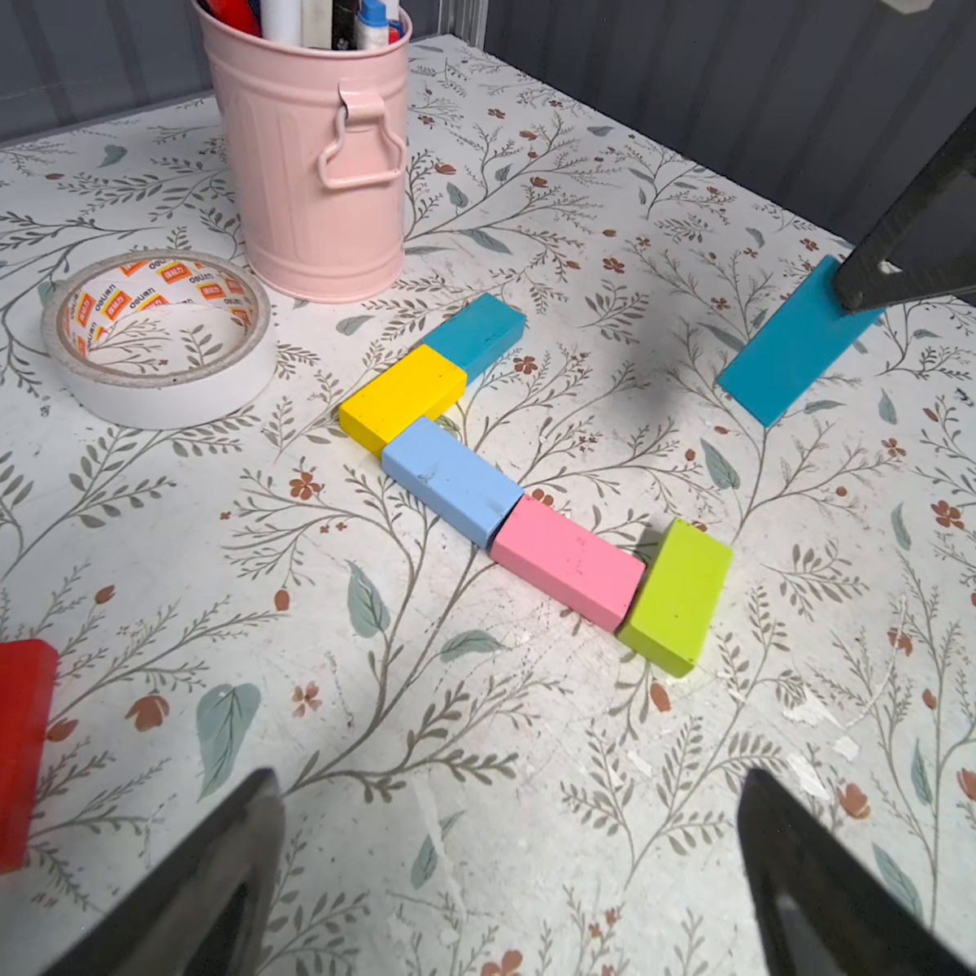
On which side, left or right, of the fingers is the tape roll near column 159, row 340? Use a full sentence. Relative to the end effector, the tape roll near column 159, row 340 falls on the left.
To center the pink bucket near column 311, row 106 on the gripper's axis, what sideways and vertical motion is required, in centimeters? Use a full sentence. The sideways and vertical offset from the gripper's axis to the pink bucket near column 311, row 106 is 8.5 centimeters to the left and 11.9 centimeters up.
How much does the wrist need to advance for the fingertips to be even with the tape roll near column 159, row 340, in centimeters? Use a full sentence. Depth-wise, along the approach, the tape roll near column 159, row 340 lies in front of the fingers by 21.3 centimeters.
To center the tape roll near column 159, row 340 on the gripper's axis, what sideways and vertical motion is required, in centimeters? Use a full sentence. In the end effector's frame, pointing the fingers straight at the tape roll near column 159, row 340 calls for a shift of 17.4 centimeters to the left and 2.6 centimeters up.
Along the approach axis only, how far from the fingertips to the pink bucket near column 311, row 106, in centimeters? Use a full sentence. Counting only the direction the gripper points, the pink bucket near column 311, row 106 is ahead of the jaw tips by 21.9 centimeters.
